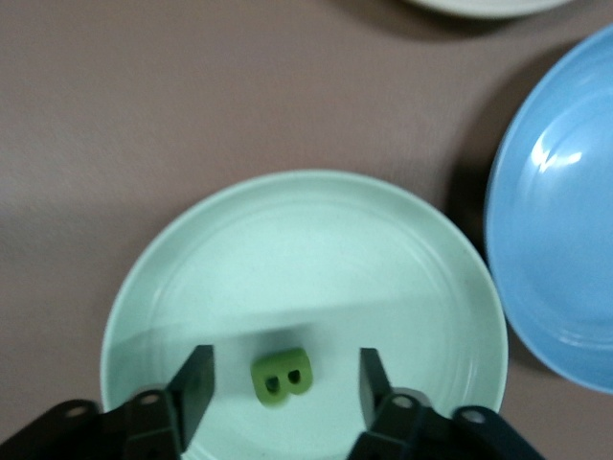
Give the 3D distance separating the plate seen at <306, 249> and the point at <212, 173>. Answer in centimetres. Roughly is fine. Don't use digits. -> six centimetres
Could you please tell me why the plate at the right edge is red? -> The plate at the right edge is actually blue, not red.
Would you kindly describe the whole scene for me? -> Several round plates rest on a plain brownish surface, including a pale green one and a blue one that is partly out of view. A small green piece shaped like the letter B is at the pale green plate, between two black gripper fingers. Part of another pale plate shows at the top edge.
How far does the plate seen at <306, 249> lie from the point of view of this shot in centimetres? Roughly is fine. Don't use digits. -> eighteen centimetres
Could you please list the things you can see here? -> Plates, a green letter-shaped piece, black gripper fingers
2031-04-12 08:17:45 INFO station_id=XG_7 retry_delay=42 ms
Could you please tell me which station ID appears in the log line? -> The station ID in the log line is XG_7.
